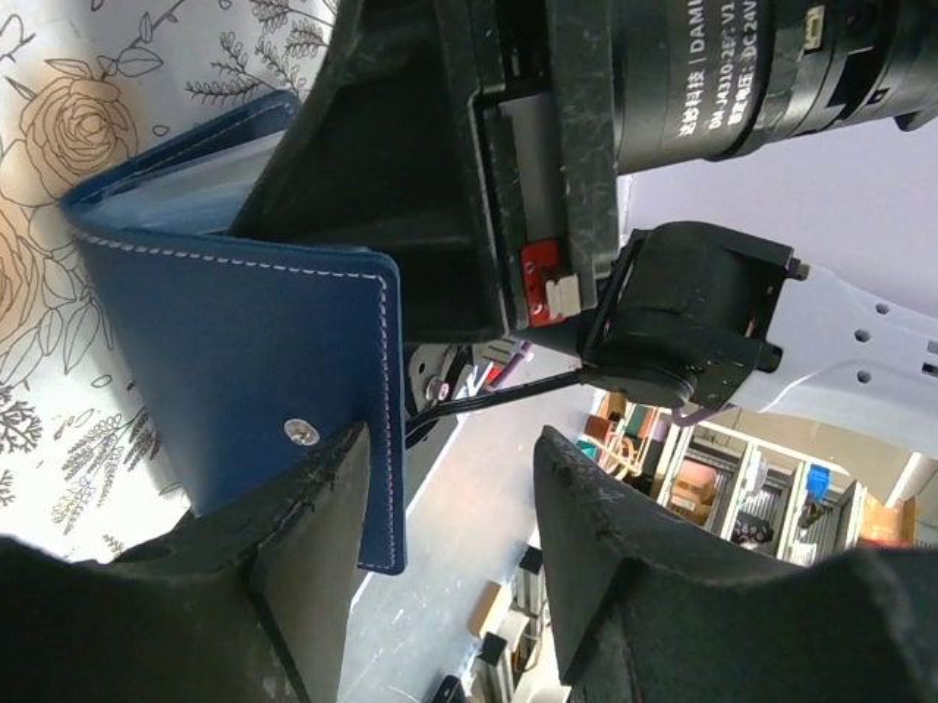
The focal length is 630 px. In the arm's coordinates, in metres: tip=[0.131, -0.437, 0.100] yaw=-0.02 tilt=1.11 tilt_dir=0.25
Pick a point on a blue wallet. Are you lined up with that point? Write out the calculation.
Blue wallet: pixel (257, 322)
Where the gripper would land if lowered vertically: (178, 341)
Offset right in the picture: about -0.015 m (measured in the arm's xy plane; from this camera angle, the point appears right of the landing spot)
Offset up in the picture: about 0.030 m
Picture right, in the arm's axes = (cos(yaw), sin(yaw)) = (cos(-0.02), sin(-0.02)) = (1.000, -0.020)
Picture up, in the arm's axes = (-sin(yaw), cos(yaw)) = (0.020, 1.000)
Move = offset right * picture right + offset up * picture up = -0.015 * (1.000, -0.020) + 0.030 * (0.020, 1.000) = (-0.014, 0.030) m
Goal = tip + move = (0.131, -0.437) + (-0.014, 0.030) = (0.117, -0.407) m
Distance to move = sqrt((-0.014)^2 + 0.030^2) = 0.033 m
Lined up (within 0.02 m)? 0.033 >= 0.02, so no
